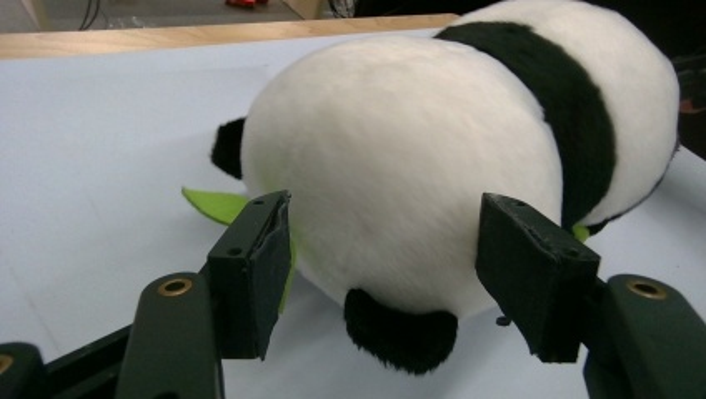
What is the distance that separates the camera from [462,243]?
11.7cm

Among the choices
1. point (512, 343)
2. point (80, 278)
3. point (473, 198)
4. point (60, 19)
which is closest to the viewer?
point (473, 198)

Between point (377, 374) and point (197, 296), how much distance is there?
12.8 centimetres

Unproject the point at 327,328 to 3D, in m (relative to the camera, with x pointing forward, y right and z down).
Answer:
(0.174, -0.013, 0.062)

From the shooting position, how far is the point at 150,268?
0.547 ft

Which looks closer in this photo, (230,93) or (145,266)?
(145,266)

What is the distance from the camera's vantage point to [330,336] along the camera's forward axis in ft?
0.56

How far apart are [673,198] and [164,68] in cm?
48.9

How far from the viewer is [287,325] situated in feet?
0.55

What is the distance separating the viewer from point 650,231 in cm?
31.6

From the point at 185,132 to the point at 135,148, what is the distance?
0.03 metres

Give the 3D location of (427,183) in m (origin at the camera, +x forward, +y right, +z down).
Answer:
(0.116, 0.024, -0.005)

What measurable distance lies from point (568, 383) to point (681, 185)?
34.0cm

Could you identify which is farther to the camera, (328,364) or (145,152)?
(145,152)

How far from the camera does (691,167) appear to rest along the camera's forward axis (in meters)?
0.44

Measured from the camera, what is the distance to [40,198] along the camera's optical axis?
0.563ft

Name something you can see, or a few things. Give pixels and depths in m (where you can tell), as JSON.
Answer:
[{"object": "panda", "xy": [400, 167], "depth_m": 0.115}, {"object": "green felt leaf", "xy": [210, 203]}]

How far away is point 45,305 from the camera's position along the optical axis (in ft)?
0.47
